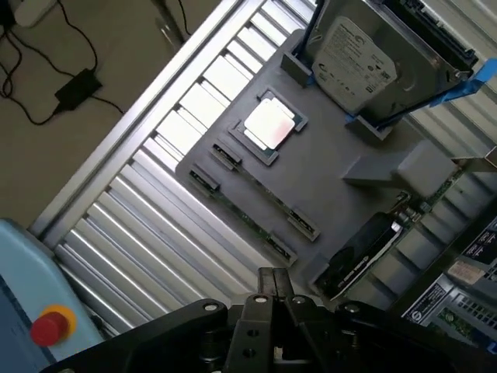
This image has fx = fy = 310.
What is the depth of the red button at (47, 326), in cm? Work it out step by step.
Physical size ≈ 2.9 cm
Edges: (39, 317), (59, 340)
Size in the image = sqrt((59 - 39)^2 + (340 - 317)^2) = 30 px
Depth = focal length * physical size / size in the image = 310 * 2.9 / 30 = 30.0 cm
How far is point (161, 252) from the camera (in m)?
0.35
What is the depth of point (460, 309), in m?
0.29
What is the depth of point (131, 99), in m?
1.19
